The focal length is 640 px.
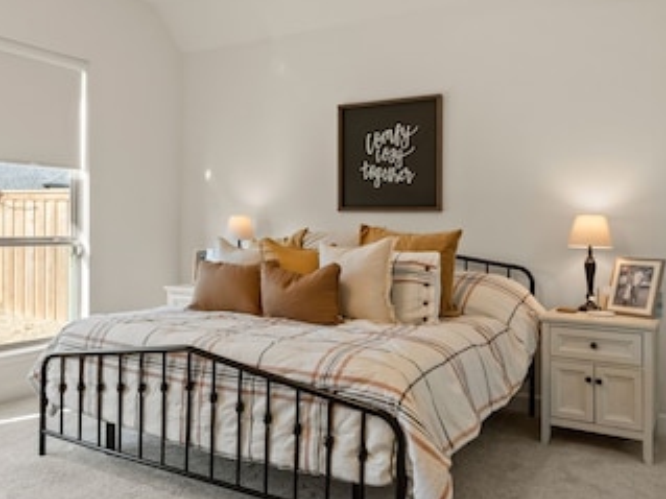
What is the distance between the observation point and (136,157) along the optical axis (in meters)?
5.15

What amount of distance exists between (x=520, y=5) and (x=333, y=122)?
1515 millimetres

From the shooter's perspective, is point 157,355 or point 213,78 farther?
point 213,78

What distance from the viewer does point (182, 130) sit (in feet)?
18.2

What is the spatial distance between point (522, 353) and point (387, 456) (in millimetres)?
1440

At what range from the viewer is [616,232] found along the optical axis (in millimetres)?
3888

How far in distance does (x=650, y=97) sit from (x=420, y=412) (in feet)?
8.39

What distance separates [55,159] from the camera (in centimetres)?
453

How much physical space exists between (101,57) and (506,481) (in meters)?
4.04

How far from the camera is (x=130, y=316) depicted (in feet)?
10.9

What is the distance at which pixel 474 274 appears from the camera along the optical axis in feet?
12.7

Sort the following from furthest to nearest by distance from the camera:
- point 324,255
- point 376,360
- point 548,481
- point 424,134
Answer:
point 424,134 > point 324,255 > point 548,481 > point 376,360

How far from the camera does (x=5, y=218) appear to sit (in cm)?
431

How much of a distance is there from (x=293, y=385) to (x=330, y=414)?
7.1 inches

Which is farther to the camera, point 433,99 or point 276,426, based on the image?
point 433,99

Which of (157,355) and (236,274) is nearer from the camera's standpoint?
(157,355)

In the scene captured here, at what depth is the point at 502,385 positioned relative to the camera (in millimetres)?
3139

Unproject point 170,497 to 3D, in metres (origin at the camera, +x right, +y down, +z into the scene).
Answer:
(-0.71, 1.07, 2.75)

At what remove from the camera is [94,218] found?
4787 millimetres

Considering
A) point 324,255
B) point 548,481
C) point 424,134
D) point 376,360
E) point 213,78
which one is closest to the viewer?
point 376,360

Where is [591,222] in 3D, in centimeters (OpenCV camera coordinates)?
(146, -16, 371)

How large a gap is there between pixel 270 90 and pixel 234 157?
0.63 m

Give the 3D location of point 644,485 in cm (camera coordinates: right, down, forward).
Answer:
(142, 108, 305)
